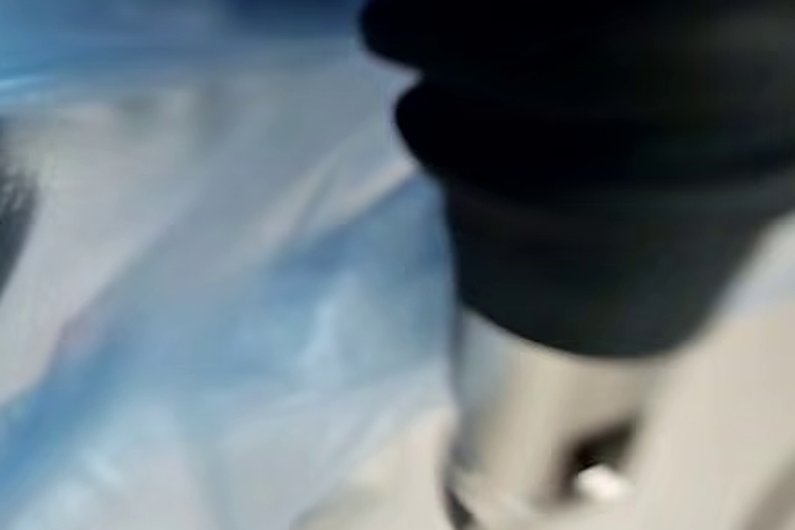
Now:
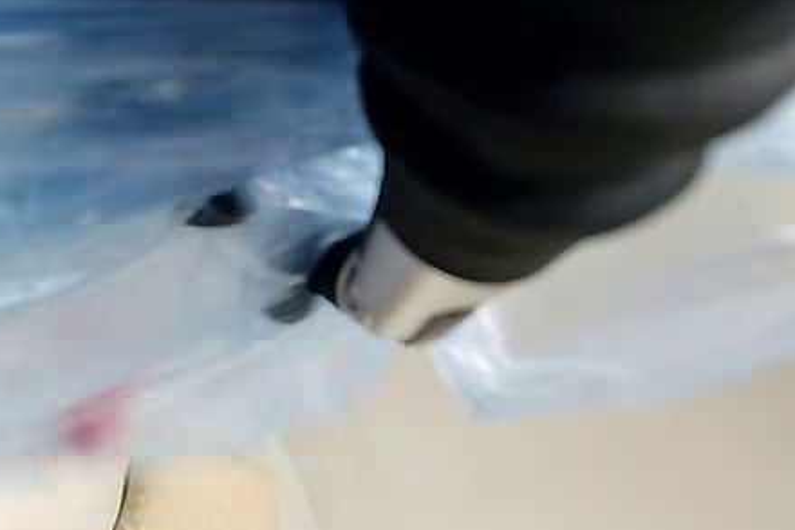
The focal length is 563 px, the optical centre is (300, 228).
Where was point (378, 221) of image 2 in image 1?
on the gripper
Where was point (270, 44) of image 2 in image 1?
moved
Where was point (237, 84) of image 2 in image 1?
moved
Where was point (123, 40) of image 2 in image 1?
moved
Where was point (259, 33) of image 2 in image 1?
moved
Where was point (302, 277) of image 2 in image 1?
moved
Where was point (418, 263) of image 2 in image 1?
on the gripper
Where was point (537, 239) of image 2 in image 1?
on the gripper
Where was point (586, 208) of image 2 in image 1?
on the gripper
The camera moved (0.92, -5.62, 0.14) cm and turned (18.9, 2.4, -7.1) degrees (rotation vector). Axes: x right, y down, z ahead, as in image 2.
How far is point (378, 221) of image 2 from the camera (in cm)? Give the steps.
In image 1: it moves with the camera, so can't triangulate
Depth by eye ≈ 8.3 cm
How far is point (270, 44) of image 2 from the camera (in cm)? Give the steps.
In image 1: it moved, so can't triangulate
Depth by eye ≈ 10.0 cm
